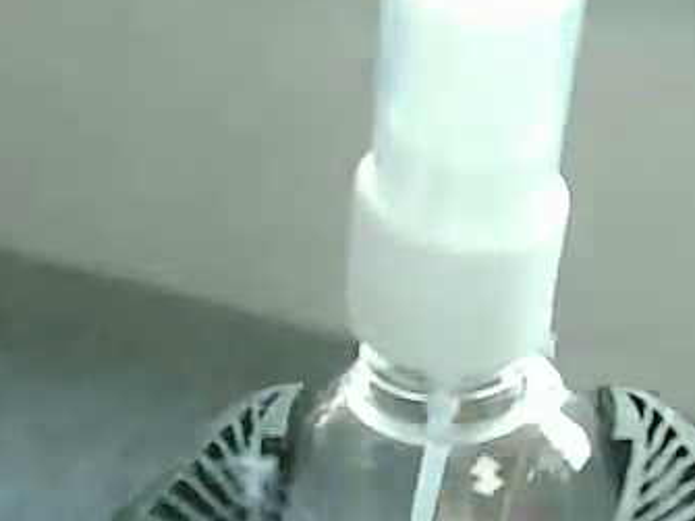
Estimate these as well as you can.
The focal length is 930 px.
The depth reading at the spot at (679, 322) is 47.9 centimeters.
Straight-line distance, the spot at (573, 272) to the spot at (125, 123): 31.1 centimeters.
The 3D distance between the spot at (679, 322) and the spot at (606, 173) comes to 8.9 centimeters.
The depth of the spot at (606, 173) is 47.5 centimeters.
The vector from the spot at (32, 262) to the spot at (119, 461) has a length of 27.2 centimeters.
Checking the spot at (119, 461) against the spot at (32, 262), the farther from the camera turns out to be the spot at (32, 262).
